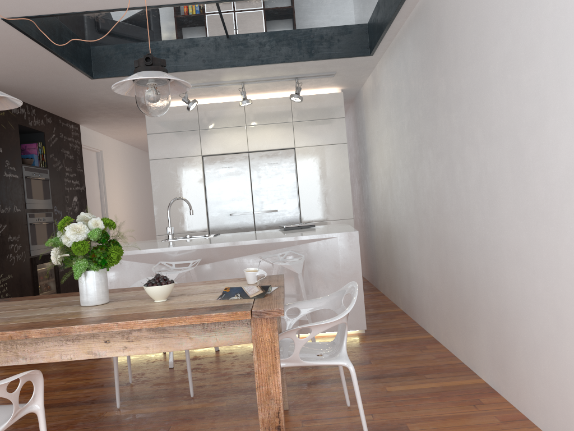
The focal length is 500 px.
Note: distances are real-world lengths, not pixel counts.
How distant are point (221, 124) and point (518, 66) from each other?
4218 millimetres

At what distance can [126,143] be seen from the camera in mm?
8993

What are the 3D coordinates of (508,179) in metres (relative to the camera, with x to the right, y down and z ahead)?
(1.07, -0.17, 2.40)

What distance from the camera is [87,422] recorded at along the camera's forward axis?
2.82 meters

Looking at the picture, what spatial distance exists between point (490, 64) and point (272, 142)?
3706mm

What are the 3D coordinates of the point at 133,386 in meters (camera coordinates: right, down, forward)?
(-1.03, 1.16, 3.35)

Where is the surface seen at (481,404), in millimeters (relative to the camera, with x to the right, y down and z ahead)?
(1021, 992, 2606)

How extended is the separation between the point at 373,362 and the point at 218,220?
3097 mm

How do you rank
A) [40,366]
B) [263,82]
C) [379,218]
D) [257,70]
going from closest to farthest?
[40,366] → [257,70] → [263,82] → [379,218]

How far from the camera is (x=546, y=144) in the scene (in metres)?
2.03

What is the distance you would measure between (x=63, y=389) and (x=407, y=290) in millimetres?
2981

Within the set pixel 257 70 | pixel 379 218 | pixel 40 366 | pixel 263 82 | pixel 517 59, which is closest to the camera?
pixel 517 59

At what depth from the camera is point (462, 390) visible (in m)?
2.81

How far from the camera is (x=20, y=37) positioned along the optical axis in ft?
11.8

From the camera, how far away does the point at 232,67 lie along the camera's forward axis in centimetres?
479

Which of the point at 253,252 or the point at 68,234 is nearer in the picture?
the point at 68,234

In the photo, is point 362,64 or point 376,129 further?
point 376,129

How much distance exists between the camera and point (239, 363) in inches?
145

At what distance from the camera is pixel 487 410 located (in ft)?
8.31

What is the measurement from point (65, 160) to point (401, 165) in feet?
14.1

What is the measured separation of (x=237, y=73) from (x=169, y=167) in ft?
5.22

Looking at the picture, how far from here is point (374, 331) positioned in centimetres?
424
